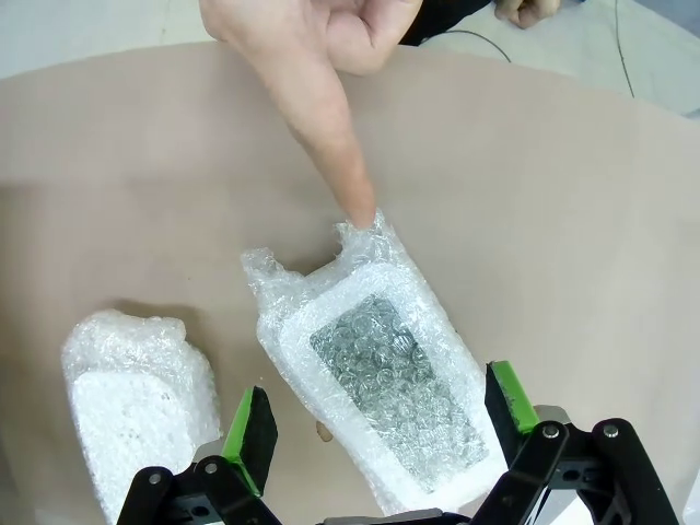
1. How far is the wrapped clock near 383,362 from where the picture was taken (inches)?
7.0 in from the camera.
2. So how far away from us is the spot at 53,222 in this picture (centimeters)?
Roughly 20.9 cm from the viewpoint.
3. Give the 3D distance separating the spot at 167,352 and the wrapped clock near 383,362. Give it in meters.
Somewhere around 0.103 m.
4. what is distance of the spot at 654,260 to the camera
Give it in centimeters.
23.7 cm, roughly.
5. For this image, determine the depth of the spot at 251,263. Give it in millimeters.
Its depth is about 184 mm.
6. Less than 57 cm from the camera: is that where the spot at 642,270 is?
yep
